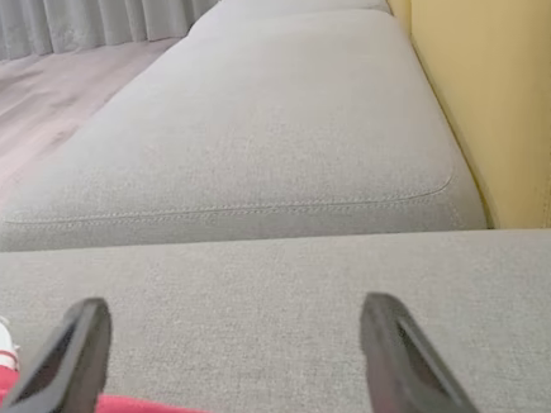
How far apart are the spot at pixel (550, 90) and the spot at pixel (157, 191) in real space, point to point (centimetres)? They're about 39.0 cm apart.
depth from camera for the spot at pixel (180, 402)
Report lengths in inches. 12.1 in.
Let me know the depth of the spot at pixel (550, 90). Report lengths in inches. About 21.8 in.
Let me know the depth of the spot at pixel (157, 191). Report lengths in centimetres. Depth: 68.1 cm.
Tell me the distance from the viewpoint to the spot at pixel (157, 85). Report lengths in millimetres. The depth is 1048 mm.
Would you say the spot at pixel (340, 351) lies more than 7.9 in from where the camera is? Yep.
